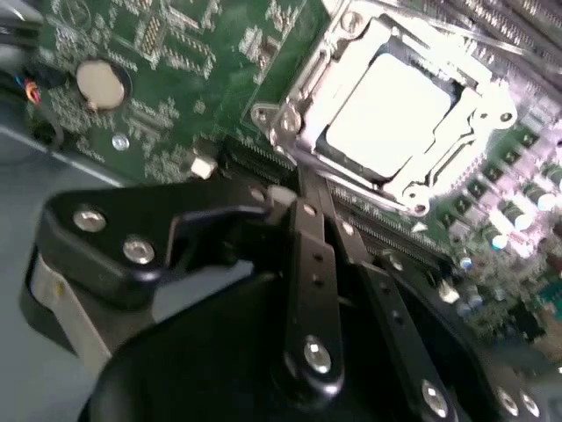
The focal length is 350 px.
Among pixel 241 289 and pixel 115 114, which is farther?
pixel 115 114

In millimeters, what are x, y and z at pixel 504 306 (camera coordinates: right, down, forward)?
(141, 61, 215)

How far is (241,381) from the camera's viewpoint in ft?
0.198

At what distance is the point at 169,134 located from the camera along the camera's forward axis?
16.5cm

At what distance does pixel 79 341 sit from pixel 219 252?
4.5 cm

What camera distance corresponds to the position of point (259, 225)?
108 mm

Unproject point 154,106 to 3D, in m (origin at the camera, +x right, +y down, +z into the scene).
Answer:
(-0.057, -0.047, 0.158)

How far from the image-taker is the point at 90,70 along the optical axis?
14.5 centimetres

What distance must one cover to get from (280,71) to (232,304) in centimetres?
10.8

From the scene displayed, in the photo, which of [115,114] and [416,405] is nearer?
[416,405]

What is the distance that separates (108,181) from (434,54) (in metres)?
0.158

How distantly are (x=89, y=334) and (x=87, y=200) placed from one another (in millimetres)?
29

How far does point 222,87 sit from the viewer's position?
0.152 metres

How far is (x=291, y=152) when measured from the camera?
0.164 metres

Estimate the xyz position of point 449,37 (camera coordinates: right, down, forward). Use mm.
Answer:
(67, -68, 137)

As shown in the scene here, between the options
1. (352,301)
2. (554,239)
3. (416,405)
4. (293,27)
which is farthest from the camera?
(554,239)

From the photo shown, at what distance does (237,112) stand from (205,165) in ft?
0.093

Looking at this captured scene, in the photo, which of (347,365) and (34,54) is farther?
(34,54)

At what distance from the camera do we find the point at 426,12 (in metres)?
0.133

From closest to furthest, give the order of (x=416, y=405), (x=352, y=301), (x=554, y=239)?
(x=416, y=405) < (x=352, y=301) < (x=554, y=239)

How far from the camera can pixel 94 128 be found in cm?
16.5

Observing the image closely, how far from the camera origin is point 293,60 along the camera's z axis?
0.146 m
